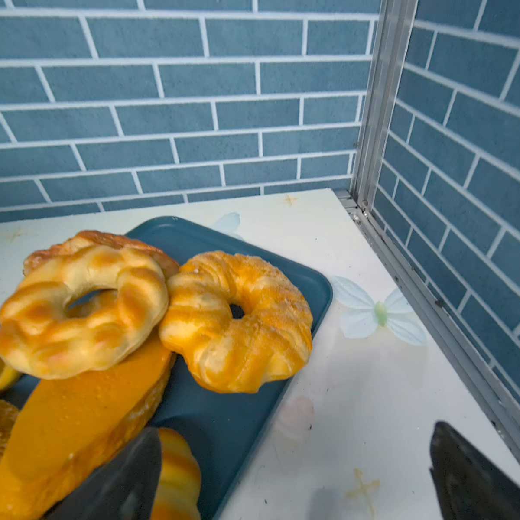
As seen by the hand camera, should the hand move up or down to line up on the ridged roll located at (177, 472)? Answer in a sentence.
As shown by the wrist cam, the gripper reaches the ridged roll located at (177, 472) in aim by moving down.
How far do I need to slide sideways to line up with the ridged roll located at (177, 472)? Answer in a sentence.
The horizontal offset in the image from the tool tip to the ridged roll located at (177, 472) is 2.6 in left.
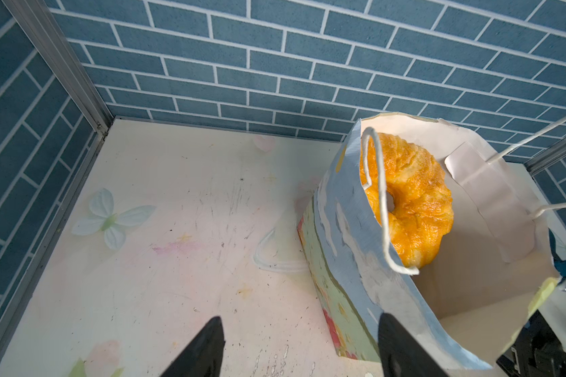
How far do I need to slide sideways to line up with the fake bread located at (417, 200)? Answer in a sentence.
The horizontal offset in the image from the tool tip to the fake bread located at (417, 200) is 4.7 in right.
